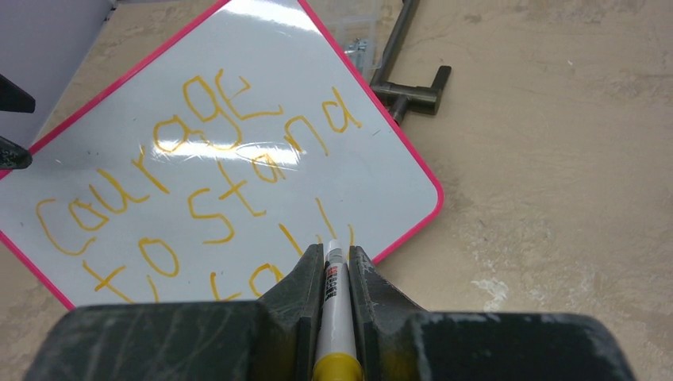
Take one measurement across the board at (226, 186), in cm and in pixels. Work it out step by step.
Physical size ≈ 34.6 cm
Edges: (70, 307), (363, 81)
Apparent size = √((363 − 70)² + (307 − 81)²) = 370 px
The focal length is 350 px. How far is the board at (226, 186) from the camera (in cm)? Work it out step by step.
Depth = focal length × physical size / apparent size = 350 × 34.6 / 370 = 32.7 cm
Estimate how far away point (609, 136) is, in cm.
35.6
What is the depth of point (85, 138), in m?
0.305
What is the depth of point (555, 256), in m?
0.326
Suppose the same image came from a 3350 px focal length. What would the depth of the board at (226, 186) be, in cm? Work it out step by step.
Depth = focal length × physical size / apparent size = 3350 × 34.6 / 370 = 313.3 cm
